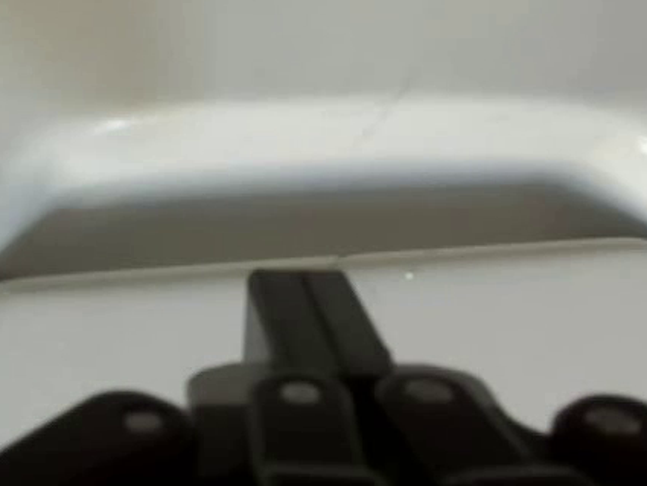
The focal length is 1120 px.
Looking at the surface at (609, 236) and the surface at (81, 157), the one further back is the surface at (609, 236).
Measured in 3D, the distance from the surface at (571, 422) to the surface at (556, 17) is 118mm.
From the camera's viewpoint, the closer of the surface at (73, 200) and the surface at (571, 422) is the surface at (571, 422).
